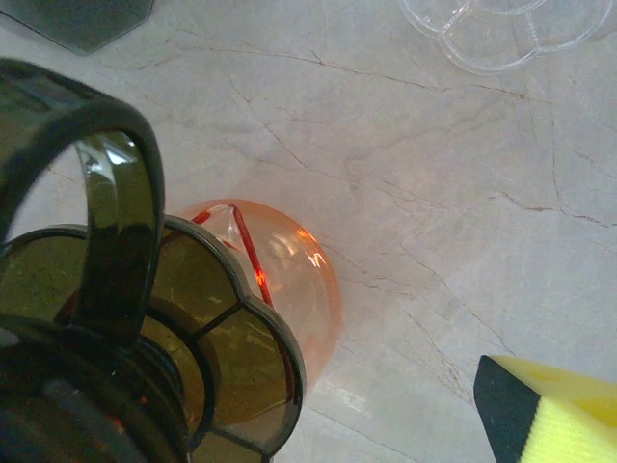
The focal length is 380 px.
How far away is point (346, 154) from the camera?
0.607 feet

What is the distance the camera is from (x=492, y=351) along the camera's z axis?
190 mm

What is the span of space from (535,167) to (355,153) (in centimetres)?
8.7

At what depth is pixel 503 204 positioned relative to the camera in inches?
7.20

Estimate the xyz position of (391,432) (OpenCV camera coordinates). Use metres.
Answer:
(0.046, 0.105, 0.198)

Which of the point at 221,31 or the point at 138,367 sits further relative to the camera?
the point at 221,31

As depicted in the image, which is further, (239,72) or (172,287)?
(239,72)

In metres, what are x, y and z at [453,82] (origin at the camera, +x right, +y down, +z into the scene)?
(0.071, -0.071, 0.179)

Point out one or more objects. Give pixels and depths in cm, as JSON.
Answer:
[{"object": "loop handle", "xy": [116, 193], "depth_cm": 6.1}]

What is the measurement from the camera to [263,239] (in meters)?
0.19

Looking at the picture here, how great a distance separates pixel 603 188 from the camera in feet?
0.59

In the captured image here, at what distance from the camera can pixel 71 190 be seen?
0.19 metres

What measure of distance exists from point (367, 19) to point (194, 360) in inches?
6.55

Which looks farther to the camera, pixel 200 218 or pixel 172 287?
pixel 200 218

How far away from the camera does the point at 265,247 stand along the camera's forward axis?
0.624ft

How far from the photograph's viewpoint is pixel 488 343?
0.624 feet

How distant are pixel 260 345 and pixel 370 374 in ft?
0.37

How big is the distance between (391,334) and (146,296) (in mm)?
146
